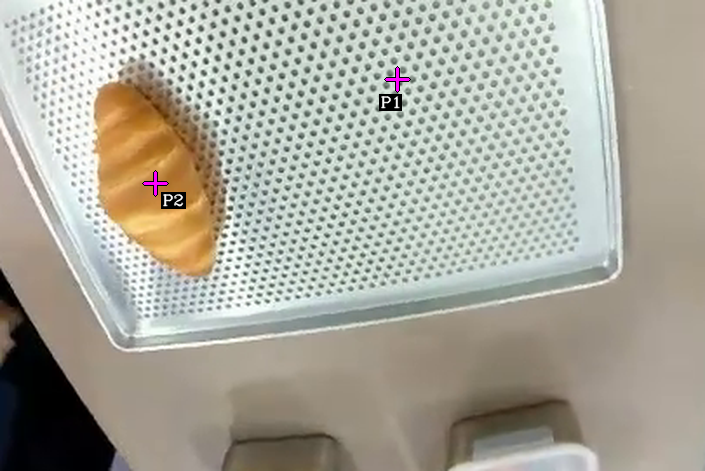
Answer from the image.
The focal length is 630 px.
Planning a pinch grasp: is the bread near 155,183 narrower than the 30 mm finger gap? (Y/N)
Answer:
N
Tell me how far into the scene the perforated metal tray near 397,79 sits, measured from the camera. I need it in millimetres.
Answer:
381 mm
